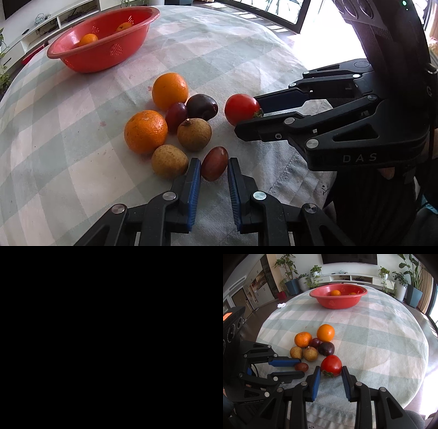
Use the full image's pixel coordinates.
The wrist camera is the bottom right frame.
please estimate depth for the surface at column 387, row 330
168 millimeters

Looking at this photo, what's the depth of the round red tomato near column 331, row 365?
111 millimeters

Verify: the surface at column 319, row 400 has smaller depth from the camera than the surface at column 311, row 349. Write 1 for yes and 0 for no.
1

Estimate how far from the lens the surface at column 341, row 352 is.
155 millimeters

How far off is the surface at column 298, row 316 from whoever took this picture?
256 millimeters

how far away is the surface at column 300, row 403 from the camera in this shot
53 millimeters

